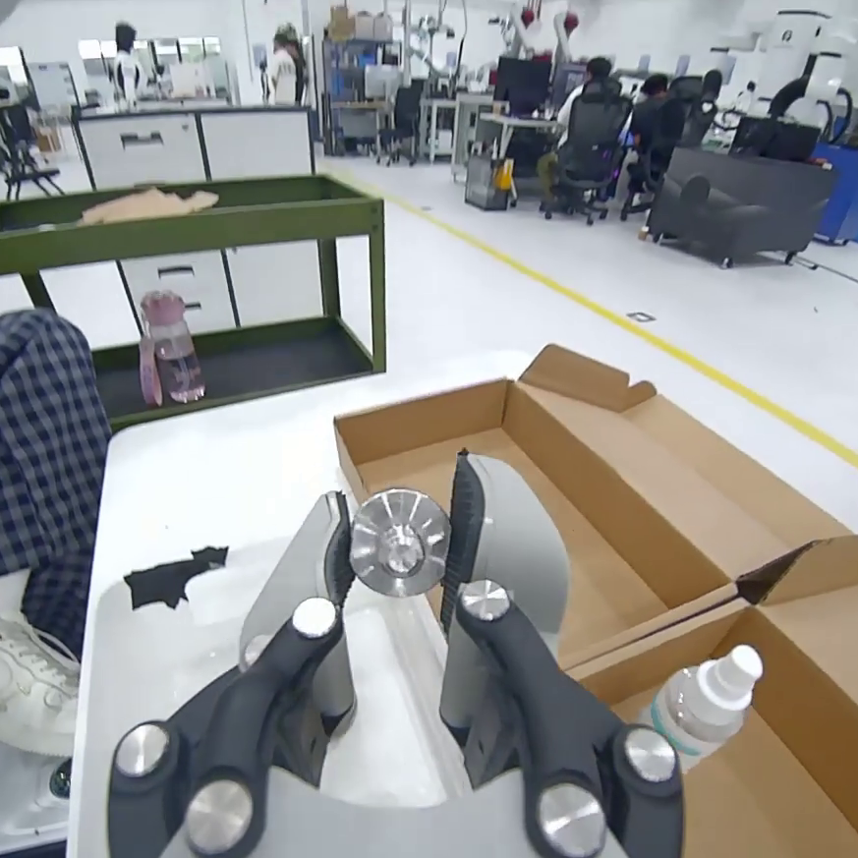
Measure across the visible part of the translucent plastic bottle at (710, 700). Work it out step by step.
Real size ~ 4.0 cm
Endpoints: (683, 669), (737, 730)
Apparent size = sqrt((737 - 683)**2 + (730 - 669)**2) = 81 px
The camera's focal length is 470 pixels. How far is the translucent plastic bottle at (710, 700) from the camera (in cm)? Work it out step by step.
Depth = focal length * real size / apparent size = 470 * 4.0 / 81 = 23.2 cm
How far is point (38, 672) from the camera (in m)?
0.46
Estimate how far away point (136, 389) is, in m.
1.00
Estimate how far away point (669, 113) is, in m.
3.43
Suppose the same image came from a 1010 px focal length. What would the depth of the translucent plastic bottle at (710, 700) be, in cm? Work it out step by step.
Depth = focal length * real size / apparent size = 1010 * 4.0 / 81 = 49.9 cm
